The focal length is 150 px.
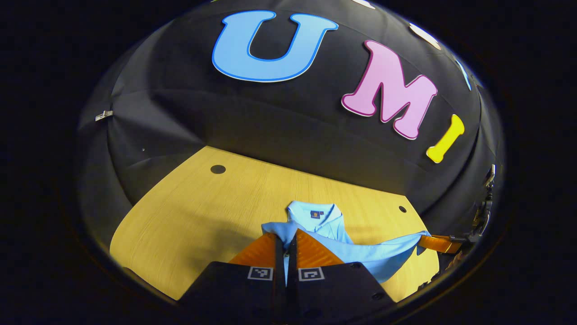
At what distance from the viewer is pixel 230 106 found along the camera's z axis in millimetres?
401

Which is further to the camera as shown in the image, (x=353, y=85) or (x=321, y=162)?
(x=321, y=162)

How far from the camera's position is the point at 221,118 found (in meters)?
0.435

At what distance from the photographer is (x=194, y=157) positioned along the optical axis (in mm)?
491

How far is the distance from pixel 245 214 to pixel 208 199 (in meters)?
0.119

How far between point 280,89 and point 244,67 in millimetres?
131

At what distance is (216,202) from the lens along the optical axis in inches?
13.68

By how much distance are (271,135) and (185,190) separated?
13.48 inches

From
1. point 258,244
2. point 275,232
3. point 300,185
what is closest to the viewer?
point 258,244

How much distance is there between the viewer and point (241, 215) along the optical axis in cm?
33.3

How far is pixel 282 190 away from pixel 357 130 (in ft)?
1.092

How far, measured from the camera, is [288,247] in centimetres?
10.4

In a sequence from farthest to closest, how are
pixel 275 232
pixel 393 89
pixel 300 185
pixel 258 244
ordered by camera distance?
pixel 300 185
pixel 393 89
pixel 275 232
pixel 258 244

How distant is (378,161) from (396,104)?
0.258 meters

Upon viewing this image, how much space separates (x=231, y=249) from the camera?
0.791 ft

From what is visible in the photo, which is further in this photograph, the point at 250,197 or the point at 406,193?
the point at 406,193

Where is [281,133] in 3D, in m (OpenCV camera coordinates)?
(-0.021, -0.117, 0.462)

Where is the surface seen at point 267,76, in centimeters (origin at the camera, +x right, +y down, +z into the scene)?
(-5.4, -27.1, 32.1)

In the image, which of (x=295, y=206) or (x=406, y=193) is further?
(x=406, y=193)

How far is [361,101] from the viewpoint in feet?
1.123

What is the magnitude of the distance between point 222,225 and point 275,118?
0.369m

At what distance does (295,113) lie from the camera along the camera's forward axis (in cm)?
40.2

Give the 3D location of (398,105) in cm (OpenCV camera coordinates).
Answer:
(35.3, -21.4, 32.4)
